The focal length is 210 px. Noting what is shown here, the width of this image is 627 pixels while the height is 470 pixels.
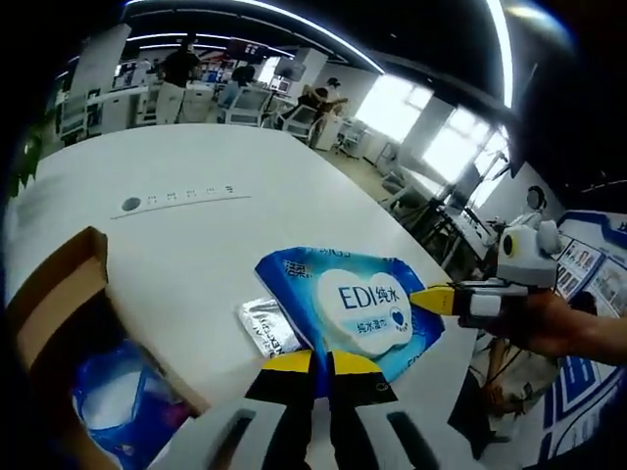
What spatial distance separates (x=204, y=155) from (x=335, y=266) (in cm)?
53.5

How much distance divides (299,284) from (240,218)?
0.27m

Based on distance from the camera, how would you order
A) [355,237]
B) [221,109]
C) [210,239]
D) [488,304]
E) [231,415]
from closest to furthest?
[231,415]
[488,304]
[210,239]
[355,237]
[221,109]

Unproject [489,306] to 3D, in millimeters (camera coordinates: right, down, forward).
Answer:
(149, 47, 136)

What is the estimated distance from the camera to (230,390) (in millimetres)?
163

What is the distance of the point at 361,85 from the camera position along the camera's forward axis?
355.0 cm

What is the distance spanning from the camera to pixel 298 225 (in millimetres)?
402

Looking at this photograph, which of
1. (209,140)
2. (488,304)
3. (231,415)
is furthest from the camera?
(209,140)

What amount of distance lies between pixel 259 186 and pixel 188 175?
17.3 cm

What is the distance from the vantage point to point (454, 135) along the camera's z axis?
2888 millimetres

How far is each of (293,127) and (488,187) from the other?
3391 mm

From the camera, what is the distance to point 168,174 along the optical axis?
0.34 m

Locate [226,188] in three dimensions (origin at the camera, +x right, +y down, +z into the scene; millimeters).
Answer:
(-206, -142, 391)

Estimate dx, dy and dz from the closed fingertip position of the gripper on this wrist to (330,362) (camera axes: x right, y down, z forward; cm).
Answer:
(0.7, 0.7, -2.5)

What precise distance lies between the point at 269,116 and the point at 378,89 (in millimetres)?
2948

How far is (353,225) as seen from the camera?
1.629 feet

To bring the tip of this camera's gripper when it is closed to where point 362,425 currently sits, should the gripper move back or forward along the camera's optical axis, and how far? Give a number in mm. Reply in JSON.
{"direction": "back", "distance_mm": 75}

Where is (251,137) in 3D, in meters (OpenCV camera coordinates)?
(-0.281, -0.459, 0.679)

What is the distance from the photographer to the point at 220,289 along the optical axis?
24.0 cm

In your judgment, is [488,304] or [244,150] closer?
[488,304]

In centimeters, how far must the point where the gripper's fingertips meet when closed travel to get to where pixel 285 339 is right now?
12.8

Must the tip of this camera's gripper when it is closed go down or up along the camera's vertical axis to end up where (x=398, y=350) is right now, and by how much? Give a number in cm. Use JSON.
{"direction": "down", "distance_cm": 2.4}

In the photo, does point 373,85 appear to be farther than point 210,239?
Yes

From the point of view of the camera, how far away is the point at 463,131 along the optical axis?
8.935 feet

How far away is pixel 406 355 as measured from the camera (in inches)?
5.60

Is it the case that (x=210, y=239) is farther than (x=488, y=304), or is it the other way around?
(x=210, y=239)

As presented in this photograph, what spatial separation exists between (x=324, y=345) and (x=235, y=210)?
325mm
